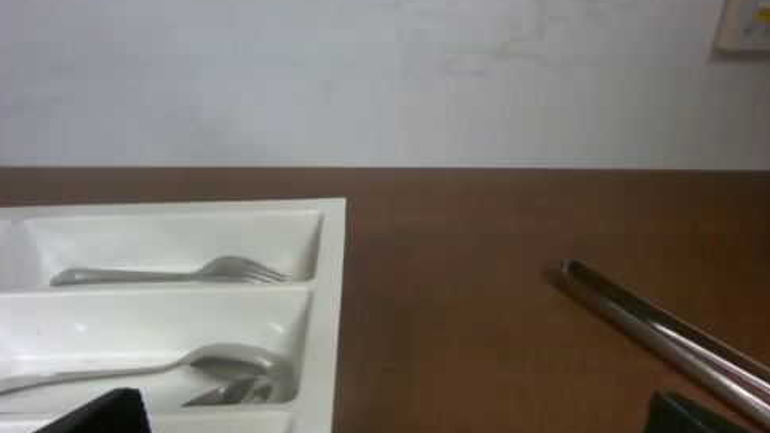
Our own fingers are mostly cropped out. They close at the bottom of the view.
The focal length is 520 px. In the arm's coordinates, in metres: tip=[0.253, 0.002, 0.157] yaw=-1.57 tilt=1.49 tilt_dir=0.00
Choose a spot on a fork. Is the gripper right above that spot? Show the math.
Fork: pixel (229, 269)
Spot straight below the gripper: below the picture
Offset right in the picture ≈ -0.134 m
Offset up in the picture ≈ 0.286 m
Picture right, in the arm's axes = (cos(yaw), sin(yaw)) = (cos(-1.57), sin(-1.57)) = (0.001, -1.000)
Picture up, in the arm's axes = (-sin(yaw), cos(yaw)) = (1.000, 0.001)
Move = offset right × picture right + offset up × picture up = -0.134 × (0.001, -1.000) + 0.286 × (1.000, 0.001) = (0.286, 0.134) m
New position = tip + move = (0.253, 0.002) + (0.286, 0.134) = (0.539, 0.136) m
Distance to move = √(0.286² + 0.134²) = 0.316 m
Lined up (within 0.02 m)? 0.316 ≥ 0.02, so no
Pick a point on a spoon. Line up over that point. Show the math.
Spoon: pixel (226, 361)
Spot straight below the gripper: below the picture
Offset right in the picture ≈ -0.106 m
Offset up in the picture ≈ 0.179 m
Picture right, in the arm's axes = (cos(yaw), sin(yaw)) = (cos(-1.57), sin(-1.57)) = (0.001, -1.000)
Picture up, in the arm's axes = (-sin(yaw), cos(yaw)) = (1.000, 0.001)
Move = offset right × picture right + offset up × picture up = -0.106 × (0.001, -1.000) + 0.179 × (1.000, 0.001) = (0.179, 0.106) m
New position = tip + move = (0.253, 0.002) + (0.179, 0.106) = (0.432, 0.108) m
Distance to move = √(0.179² + 0.106²) = 0.208 m
Lined up before the move (within 0.02 m)? 0.208 ≥ 0.02, so no
